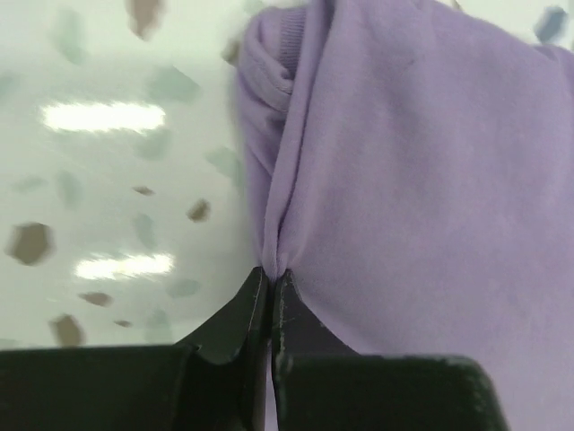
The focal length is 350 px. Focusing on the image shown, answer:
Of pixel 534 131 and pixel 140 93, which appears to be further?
pixel 534 131

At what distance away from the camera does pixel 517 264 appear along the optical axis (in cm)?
16.8

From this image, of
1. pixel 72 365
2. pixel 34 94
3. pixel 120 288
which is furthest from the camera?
pixel 120 288

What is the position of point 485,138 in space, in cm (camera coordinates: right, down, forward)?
(8.3, -3.4, 14.9)

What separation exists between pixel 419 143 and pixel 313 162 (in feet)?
0.15

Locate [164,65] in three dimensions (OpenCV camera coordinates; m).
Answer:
(-0.048, -0.057, 0.130)

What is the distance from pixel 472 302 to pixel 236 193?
0.12 meters

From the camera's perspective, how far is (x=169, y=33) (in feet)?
0.42

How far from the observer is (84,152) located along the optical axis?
5.23 inches

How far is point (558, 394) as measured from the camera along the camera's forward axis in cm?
19.2

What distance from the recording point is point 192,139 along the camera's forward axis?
139 millimetres

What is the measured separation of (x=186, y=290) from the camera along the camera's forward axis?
0.506ft

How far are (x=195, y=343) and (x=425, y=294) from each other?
0.398ft

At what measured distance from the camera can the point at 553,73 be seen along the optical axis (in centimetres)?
14.6

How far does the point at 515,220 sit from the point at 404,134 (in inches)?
2.76

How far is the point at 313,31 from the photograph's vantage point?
125mm

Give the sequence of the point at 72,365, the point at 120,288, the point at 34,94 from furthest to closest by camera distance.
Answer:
the point at 120,288
the point at 34,94
the point at 72,365

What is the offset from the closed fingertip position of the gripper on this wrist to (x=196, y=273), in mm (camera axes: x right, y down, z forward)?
(-34, 0, 5)

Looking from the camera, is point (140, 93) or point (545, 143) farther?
point (545, 143)

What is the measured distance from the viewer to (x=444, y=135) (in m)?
0.14

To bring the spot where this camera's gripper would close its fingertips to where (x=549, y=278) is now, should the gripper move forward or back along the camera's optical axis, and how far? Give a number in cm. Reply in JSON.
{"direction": "forward", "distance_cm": 2.5}

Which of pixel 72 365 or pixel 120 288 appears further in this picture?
pixel 120 288

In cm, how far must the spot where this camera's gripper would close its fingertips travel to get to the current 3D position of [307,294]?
1.7

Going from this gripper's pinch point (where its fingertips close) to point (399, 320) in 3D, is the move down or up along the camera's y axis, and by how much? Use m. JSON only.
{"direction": "down", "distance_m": 0.023}

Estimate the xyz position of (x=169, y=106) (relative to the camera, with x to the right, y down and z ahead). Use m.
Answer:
(-0.047, -0.043, 0.134)

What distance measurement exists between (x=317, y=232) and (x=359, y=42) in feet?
0.25

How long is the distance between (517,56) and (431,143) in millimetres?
49
